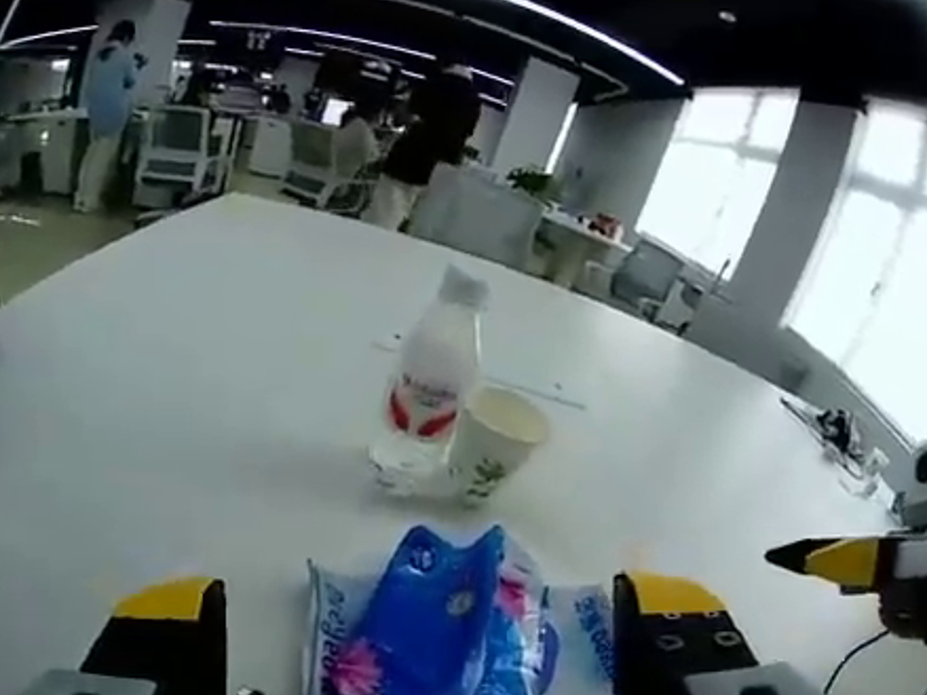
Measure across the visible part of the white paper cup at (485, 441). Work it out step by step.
True span ~ 8.7 cm
Edges: (451, 476), (527, 400)
Apparent span = sqrt((527 - 451)**2 + (476 - 400)**2) = 107 px
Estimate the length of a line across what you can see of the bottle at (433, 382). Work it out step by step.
True span ~ 4.9 cm
Edges: (395, 369), (467, 395)
Apparent span = sqrt((467 - 395)**2 + (395 - 369)**2) = 77 px
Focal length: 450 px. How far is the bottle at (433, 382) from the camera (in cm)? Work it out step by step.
Distance = focal length * true span / apparent span = 450 * 4.9 / 77 = 28.6 cm
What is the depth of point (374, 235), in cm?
96.6
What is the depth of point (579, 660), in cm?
23.8
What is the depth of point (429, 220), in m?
1.613
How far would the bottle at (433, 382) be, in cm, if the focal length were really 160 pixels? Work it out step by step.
Distance = focal length * true span / apparent span = 160 * 4.9 / 77 = 10.2 cm
